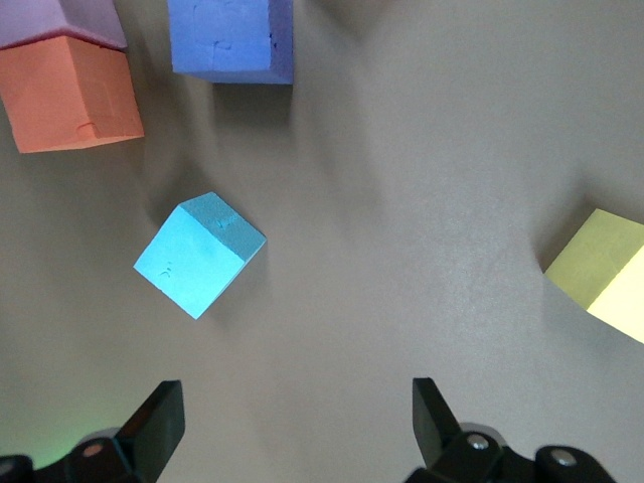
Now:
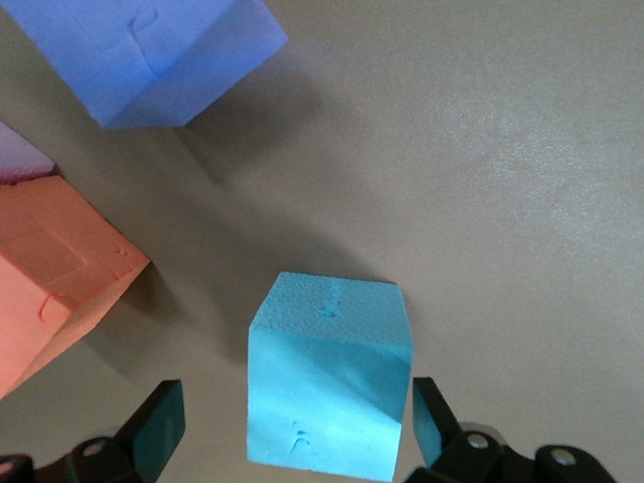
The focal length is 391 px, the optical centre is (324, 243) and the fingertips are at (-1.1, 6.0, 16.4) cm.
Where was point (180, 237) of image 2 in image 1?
[170, 136]
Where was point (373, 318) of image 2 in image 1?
[239, 241]
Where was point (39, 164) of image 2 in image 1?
[119, 42]
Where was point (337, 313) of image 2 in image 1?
[224, 228]
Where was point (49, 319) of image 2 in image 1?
[81, 134]
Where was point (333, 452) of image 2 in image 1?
[178, 288]
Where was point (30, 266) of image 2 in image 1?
[87, 96]
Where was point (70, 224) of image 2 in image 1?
[116, 88]
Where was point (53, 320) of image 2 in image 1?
[82, 136]
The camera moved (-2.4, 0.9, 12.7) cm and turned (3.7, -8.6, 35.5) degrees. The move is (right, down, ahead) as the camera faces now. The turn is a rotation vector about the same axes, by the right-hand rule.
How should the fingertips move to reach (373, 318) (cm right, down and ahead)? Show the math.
In image 1: (239, 241)
Lens distortion: small
With the camera's turn undone = (239, 241) rotated by (-3.7, 8.6, -35.5) degrees = (317, 296)
Disparity in x = 317 − 373 = -56 px
Pixels from centre = 317 − 324 = -7 px
Depth = (focal length × move right − pixels from centre × move ahead) ÷ disparity = (391 × (-2.4) − (-7) × 12.7) ÷ (-56) = (-938.4 − (-88.9)) ÷ (-56) = -849.5 ÷ (-56) = 15.2 cm
Right of the camera = (x − centre x) × depth ÷ focal length = (373 − 324) × 15.2 ÷ 391 = 1.9 cm
Down from the camera = (y − centre y) × depth ÷ focal length = (318 − 243) × 15.2 ÷ 391 = 2.9 cm
Offset = (right, down, depth) − fingertips = (1.9, 2.9, 15.2) − (-1.1, 6.0, 16.4) = (3.0, -3.1, -1.2) cm
Between the fingers? no
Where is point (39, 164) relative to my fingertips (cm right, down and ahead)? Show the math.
In image 1: (119, 42)
Lens distortion: small
With the camera's turn undone = (119, 42) rotated by (-3.7, 8.6, -35.5) degrees = (127, 209)
Disparity in x = 127 − 39 = 88 px
Pixels from centre = 127 − 324 = -197 px
Depth = (focal length × move right − pixels from centre × move ahead) ÷ disparity = (391 × (-2.4) − (-197) × 12.7) ÷ 88 = (-938.4 − (-2501.9)) ÷ 88 = 1563.5 ÷ 88 = 17.8 cm
Right of the camera ≈ -13.2 cm
Down from the camera ≈ -3.6 cm
Offset = (right, down, depth) − fingertips = (-13.2, -3.6, 17.8) − (-1.1, 6.0, 16.4) = (-12.1, -9.6, 1.4) cm
Between the fingers? no
